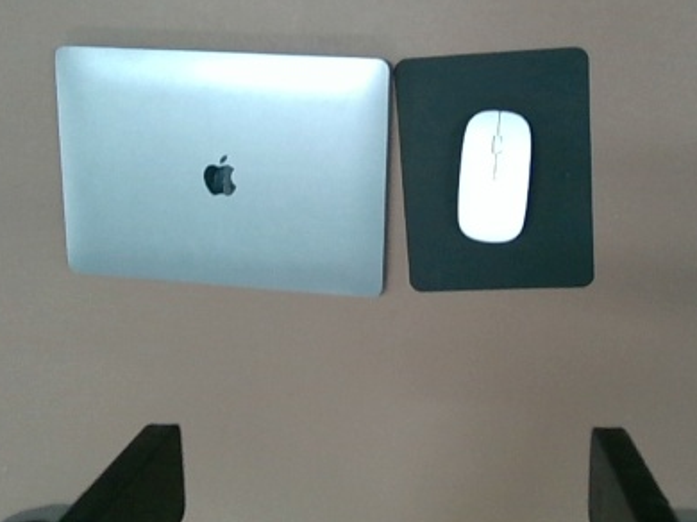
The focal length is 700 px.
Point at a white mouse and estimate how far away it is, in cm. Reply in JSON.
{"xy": [497, 138], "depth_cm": 58.8}
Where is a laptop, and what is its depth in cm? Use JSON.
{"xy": [218, 167], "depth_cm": 62.4}
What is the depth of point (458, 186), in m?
0.609
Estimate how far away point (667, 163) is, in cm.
59.0
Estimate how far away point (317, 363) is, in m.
0.657
